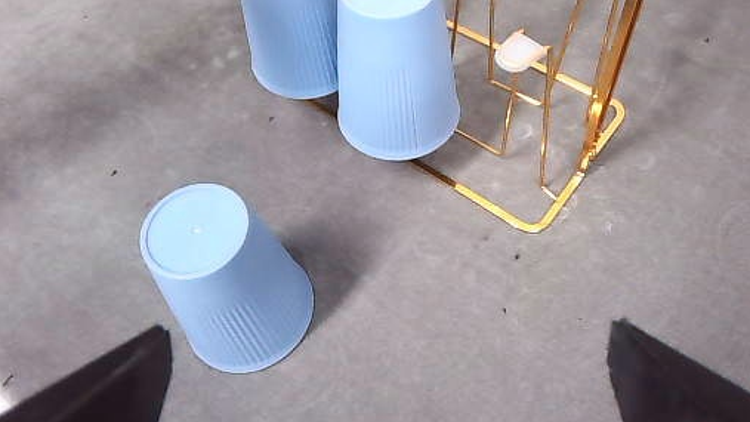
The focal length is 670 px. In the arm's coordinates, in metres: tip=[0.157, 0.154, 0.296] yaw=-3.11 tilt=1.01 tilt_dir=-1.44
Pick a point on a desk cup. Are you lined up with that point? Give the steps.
Desk cup: pixel (225, 282)
Going straight down, the gripper lands: below the picture
Offset right in the picture ≈ -0.109 m
Offset up in the picture ≈ 0.109 m
Picture right, in the arm's axes = (cos(yaw), sin(yaw)) = (cos(-3.11), sin(-3.11)) = (-1.000, -0.032)
Picture up, in the arm's axes = (-sin(yaw), cos(yaw)) = (0.032, -1.000)
Move = offset right × picture right + offset up × picture up = -0.109 × (-1.000, -0.032) + 0.109 × (0.032, -1.000) = (0.112, -0.106) m
Goal = tip + move = (0.157, 0.154) + (0.112, -0.106) = (0.269, 0.048) m
Distance to move = √(0.112² + (-0.106)²) = 0.154 m
Lined up (within 0.02 m)? 0.154 ≥ 0.02, so no
